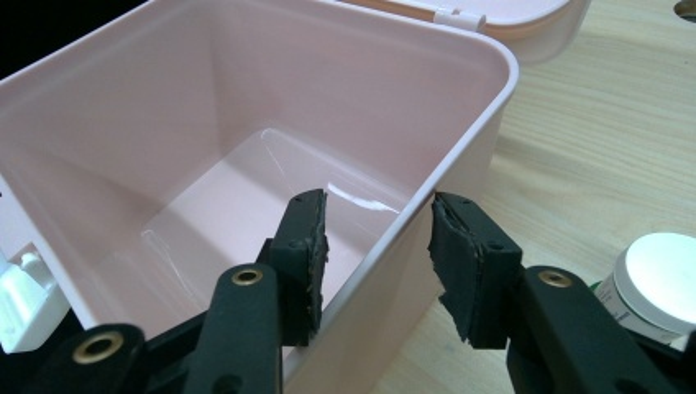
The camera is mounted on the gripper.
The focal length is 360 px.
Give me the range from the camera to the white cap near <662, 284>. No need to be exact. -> 0.14 m
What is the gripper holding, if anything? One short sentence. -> The gripper isn't clearly holding anything; its jaws are apart on either side of the pink container's wall.
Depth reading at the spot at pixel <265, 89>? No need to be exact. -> 0.28 m
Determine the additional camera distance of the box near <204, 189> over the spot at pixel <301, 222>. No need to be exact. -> 0.20 m
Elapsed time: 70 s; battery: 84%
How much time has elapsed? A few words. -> 70 seconds
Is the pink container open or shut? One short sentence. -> The pink container is open.
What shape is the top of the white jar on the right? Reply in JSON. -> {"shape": "round"}
